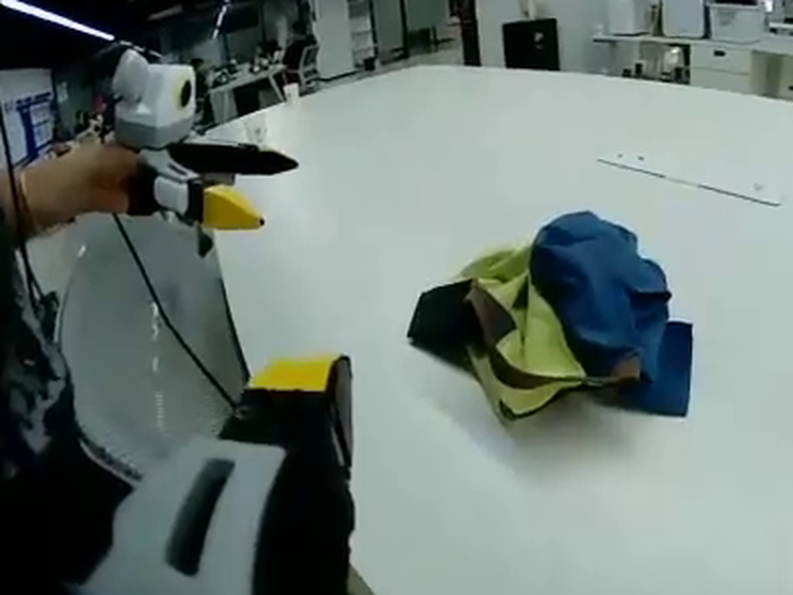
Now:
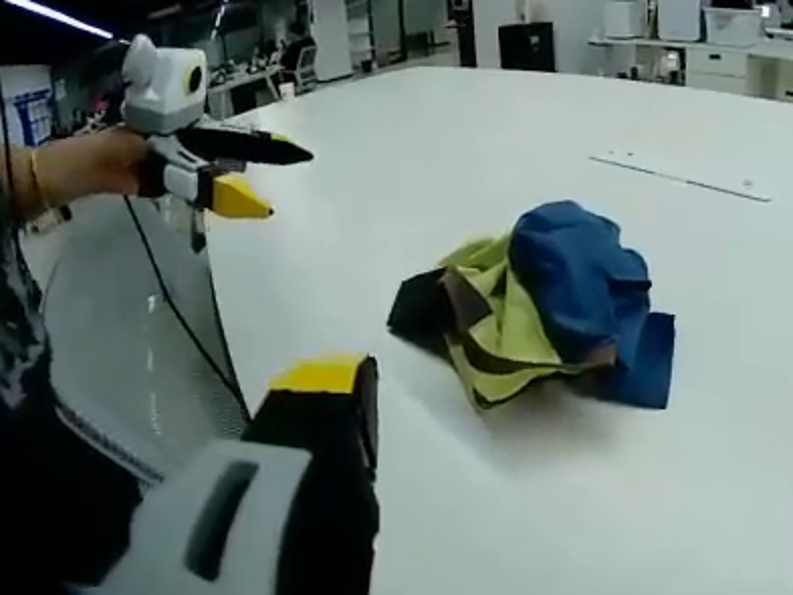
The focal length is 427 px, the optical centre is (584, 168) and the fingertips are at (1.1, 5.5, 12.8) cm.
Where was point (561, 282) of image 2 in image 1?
[583, 295]
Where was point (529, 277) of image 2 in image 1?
[552, 290]
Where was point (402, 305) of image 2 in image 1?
[422, 316]
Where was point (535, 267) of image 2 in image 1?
[558, 281]
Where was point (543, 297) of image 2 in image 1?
[566, 310]
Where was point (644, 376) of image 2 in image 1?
[666, 385]
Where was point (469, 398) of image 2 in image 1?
[494, 410]
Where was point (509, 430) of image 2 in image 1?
[534, 441]
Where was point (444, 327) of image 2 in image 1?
[467, 340]
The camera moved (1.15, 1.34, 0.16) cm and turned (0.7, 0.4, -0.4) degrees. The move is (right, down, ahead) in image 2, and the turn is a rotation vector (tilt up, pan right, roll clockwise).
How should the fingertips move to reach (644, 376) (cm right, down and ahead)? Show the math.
In image 1: (666, 385)
Lens distortion: too large to triangulate
Estimated depth ≈ 25.8 cm
Right of the camera ≈ 4.0 cm
Down from the camera ≈ 13.8 cm
From the fingertips = (right, down, depth) − fingertips = (4.0, 13.8, 25.8) − (1.1, 5.5, 12.8) = (2.9, 8.3, 13.0) cm
Between the fingers? no
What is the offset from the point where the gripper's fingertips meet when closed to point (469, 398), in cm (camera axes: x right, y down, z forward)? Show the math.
In image 1: (494, 410)
Lens distortion: too large to triangulate
Estimated depth ≈ 25.4 cm
Right of the camera ≈ -7.9 cm
Down from the camera ≈ 15.7 cm
From the fingertips = (right, down, depth) − fingertips = (-7.9, 15.7, 25.4) − (1.1, 5.5, 12.8) = (-9.0, 10.2, 12.6) cm
Between the fingers? no
